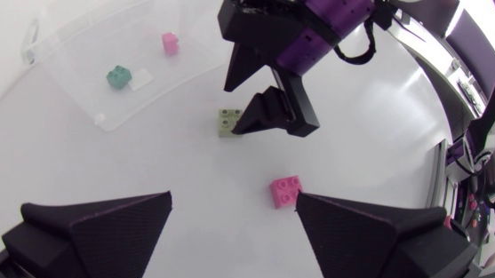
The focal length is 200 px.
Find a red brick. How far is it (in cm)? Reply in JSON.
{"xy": [283, 192], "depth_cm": 21.6}
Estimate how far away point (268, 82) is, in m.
0.316
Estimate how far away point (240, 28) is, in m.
0.131
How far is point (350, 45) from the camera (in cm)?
42.8
